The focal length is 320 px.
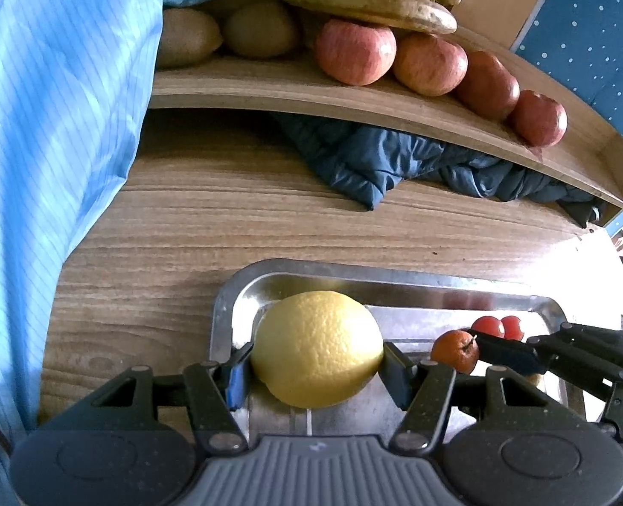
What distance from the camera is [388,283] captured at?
0.640ft

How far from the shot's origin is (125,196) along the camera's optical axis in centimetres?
20.6

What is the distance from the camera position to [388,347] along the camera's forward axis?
129mm

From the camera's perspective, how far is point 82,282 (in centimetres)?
16.4

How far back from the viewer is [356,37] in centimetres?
17.9

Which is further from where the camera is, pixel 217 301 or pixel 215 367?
pixel 217 301

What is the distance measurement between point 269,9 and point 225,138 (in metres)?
0.12

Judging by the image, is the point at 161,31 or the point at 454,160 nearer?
the point at 161,31

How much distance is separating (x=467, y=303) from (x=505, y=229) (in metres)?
0.12

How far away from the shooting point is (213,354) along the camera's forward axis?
0.487 feet

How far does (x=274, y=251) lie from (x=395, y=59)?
0.19 meters

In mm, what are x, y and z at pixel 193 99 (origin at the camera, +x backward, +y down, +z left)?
(-187, -106, 80)

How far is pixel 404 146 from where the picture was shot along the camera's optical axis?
0.770 feet

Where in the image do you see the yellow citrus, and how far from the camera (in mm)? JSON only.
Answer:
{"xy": [315, 348], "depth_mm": 116}

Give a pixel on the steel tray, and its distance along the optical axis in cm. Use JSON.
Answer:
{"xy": [226, 318], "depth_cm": 16.0}

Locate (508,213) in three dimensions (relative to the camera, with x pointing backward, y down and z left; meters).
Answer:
(-0.296, -0.046, -0.214)

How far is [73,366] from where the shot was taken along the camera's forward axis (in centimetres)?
13.6

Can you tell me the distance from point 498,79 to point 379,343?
26.4cm

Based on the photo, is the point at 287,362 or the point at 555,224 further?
the point at 555,224
